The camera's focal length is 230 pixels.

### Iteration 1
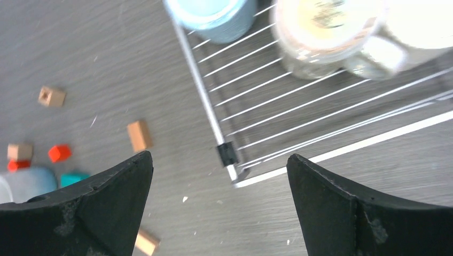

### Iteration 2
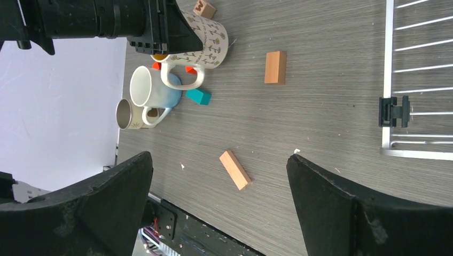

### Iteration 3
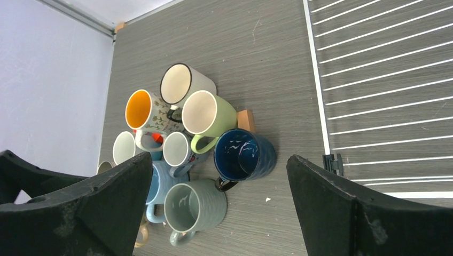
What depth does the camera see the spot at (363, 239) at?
about 0.069 metres
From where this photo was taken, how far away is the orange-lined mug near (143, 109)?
about 0.511 metres
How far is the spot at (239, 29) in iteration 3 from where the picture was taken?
about 0.524 metres
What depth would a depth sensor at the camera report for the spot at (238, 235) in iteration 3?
about 0.450 metres
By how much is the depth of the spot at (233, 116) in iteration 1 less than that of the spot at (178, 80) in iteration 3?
0.103 metres
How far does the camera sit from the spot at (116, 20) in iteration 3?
about 0.812 metres
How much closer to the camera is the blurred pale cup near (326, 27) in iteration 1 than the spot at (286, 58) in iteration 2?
0.186 metres
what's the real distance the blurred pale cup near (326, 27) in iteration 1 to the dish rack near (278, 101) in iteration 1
about 0.171 metres
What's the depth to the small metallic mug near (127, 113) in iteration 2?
about 0.581 metres
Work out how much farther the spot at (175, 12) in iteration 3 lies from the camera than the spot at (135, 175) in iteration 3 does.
about 0.536 metres
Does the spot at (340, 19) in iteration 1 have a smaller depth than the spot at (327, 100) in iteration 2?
yep
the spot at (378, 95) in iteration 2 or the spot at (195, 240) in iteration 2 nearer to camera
the spot at (378, 95) in iteration 2
